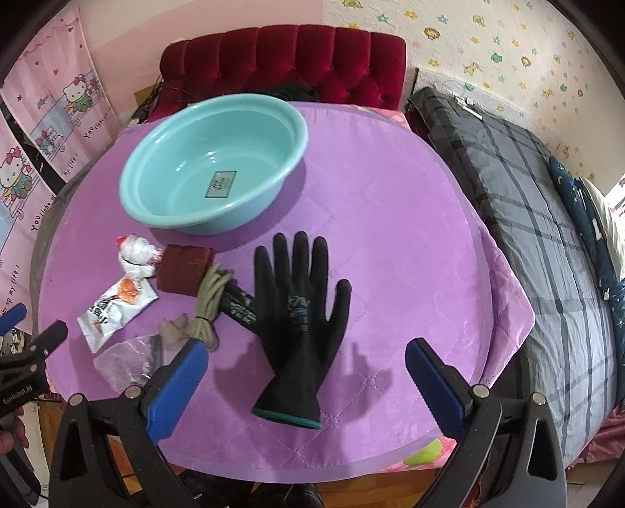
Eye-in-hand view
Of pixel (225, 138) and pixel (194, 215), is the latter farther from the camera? nope
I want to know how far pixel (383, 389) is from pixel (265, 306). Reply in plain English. Somewhere around 0.158 m.
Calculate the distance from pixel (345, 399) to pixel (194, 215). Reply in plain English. Around 0.247 m, point to point.
